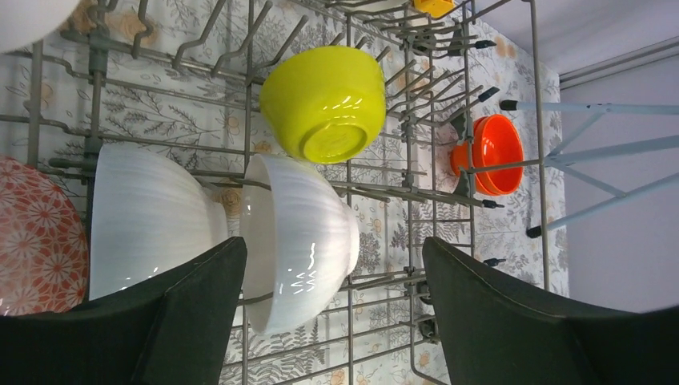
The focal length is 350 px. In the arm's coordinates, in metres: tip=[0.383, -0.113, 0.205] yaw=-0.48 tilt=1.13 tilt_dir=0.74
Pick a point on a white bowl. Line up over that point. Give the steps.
White bowl: at (298, 222)
Where the gripper would land: (292, 240)
Error right in the image ≈ 0.003 m
Error up in the image ≈ 0.009 m
Image right, in the arm's axes = (cos(yaw), sin(yaw)) = (cos(-0.48), sin(-0.48)) = (0.887, -0.462)
Image up, in the arm's axes = (-sin(yaw), cos(yaw)) = (0.462, 0.887)
Move = error right × image right + error up × image up = 0.003 × (0.887, -0.462) + 0.009 × (0.462, 0.887) = (0.007, 0.007) m
Goal = tip + move = (0.383, -0.113) + (0.007, 0.007) = (0.390, -0.106) m
Distance to move = √(0.007² + 0.007²) = 0.010 m
Lined up before moving (within 0.02 m)? 0.010 < 0.02, so yes
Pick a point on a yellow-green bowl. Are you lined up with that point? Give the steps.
Yellow-green bowl: at (321, 95)
Where the gripper would land: (292, 240)
Error right in the image ≈ 0.043 m
Error up in the image ≈ 0.106 m
Image right, in the arm's axes = (cos(yaw), sin(yaw)) = (cos(-0.48), sin(-0.48)) = (0.887, -0.462)
Image up, in the arm's axes = (-sin(yaw), cos(yaw)) = (0.462, 0.887)
Move = error right × image right + error up × image up = 0.043 × (0.887, -0.462) + 0.106 × (0.462, 0.887) = (0.087, 0.074) m
Goal = tip + move = (0.383, -0.113) + (0.087, 0.074) = (0.470, -0.039) m
Distance to move = √(0.087² + 0.074²) = 0.114 m
Lined up (within 0.02 m)? 0.114 ≥ 0.02, so no
